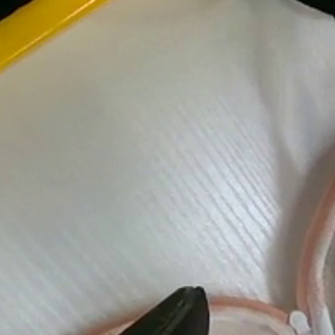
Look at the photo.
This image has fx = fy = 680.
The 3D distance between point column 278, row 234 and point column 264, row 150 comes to 3.8 cm.
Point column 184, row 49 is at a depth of 30.0 cm.
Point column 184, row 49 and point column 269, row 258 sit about 9.8 cm from each other.
